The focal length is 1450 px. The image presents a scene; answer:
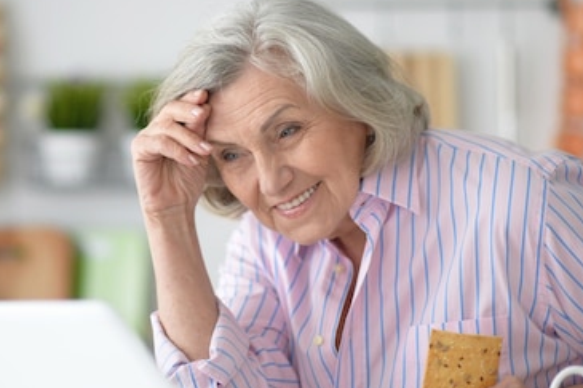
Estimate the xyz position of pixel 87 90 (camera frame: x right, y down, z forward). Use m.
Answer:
(-0.46, -0.23, 3.23)

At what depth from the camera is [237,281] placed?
190cm

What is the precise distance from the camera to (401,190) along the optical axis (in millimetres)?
1777

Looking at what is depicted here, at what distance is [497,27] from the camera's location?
335 centimetres

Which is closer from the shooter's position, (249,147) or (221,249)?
(249,147)

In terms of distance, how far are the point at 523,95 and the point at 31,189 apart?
3.77ft

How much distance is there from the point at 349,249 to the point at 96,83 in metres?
1.54

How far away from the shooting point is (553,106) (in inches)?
132

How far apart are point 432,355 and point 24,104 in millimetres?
2015

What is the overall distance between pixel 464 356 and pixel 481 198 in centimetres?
34

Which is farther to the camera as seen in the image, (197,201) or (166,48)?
(166,48)

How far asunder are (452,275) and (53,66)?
5.91ft

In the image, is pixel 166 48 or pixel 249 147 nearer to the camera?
pixel 249 147

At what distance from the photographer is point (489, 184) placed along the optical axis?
174 centimetres

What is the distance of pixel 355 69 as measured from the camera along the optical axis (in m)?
1.78

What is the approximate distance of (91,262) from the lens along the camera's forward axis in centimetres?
325

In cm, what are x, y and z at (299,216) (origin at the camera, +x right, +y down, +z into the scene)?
(1, 3, 177)

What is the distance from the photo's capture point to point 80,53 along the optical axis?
10.9 feet

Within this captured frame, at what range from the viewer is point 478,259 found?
173cm

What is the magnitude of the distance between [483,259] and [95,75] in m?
1.78

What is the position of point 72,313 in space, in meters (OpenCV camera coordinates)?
(-0.16, 0.09, 1.08)
